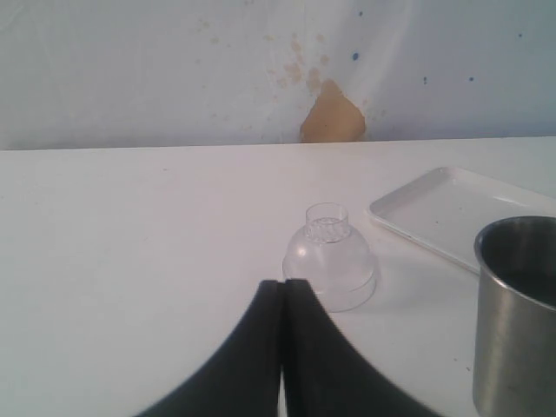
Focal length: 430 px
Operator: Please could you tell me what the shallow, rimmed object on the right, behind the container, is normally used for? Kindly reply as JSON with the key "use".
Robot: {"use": "holding or carrying items"}
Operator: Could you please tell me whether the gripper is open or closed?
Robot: It looks closed.
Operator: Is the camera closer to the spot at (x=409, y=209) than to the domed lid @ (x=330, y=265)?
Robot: no
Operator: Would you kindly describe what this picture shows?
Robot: A black gripper points over a white table holding a clear dome with an open neck, a shallow white tray, a shiny metal container and a tan, tapered object near the back wall.
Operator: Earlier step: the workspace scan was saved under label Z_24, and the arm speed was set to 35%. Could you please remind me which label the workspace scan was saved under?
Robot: Z_24
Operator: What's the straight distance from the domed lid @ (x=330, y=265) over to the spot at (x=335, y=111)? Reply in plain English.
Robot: About 426 mm apart.
